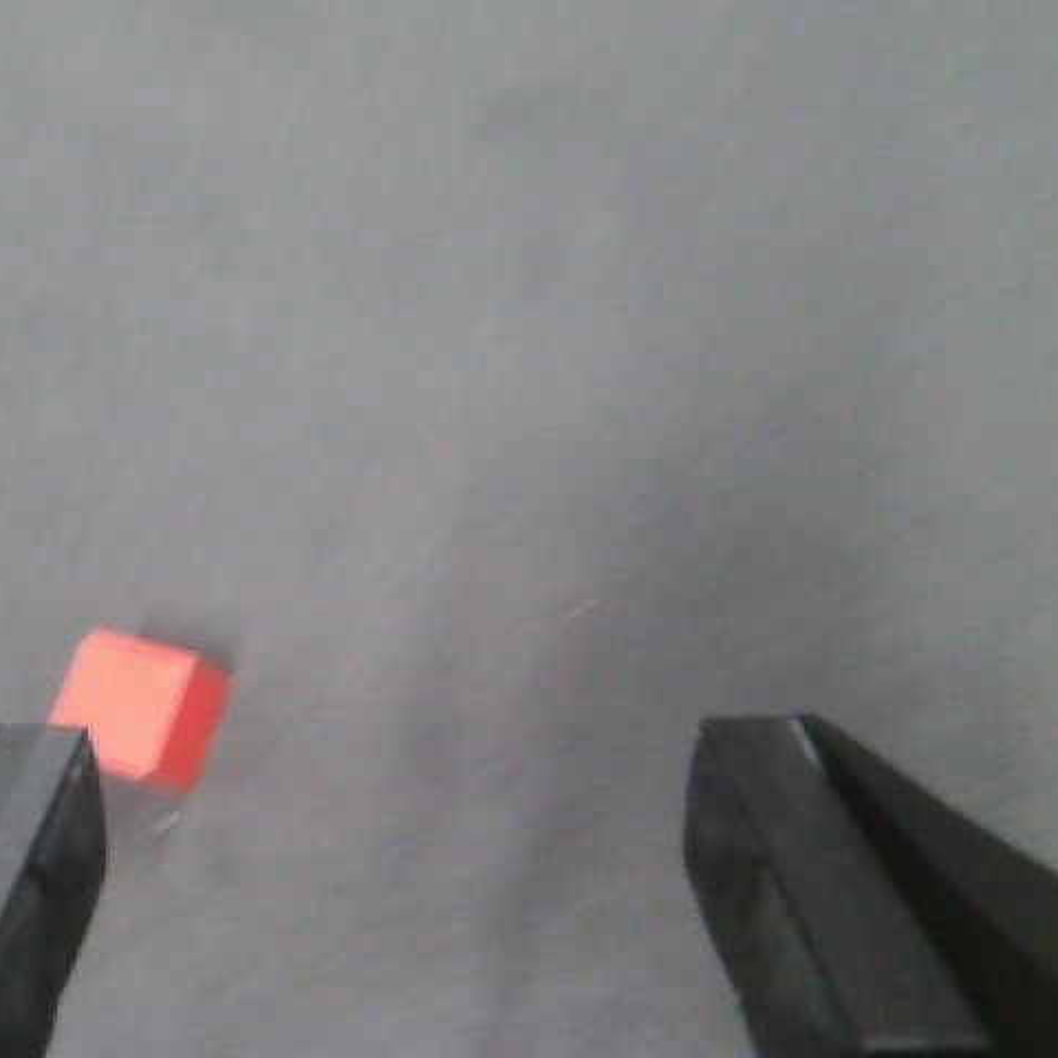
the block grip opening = 2 in
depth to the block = 12 in
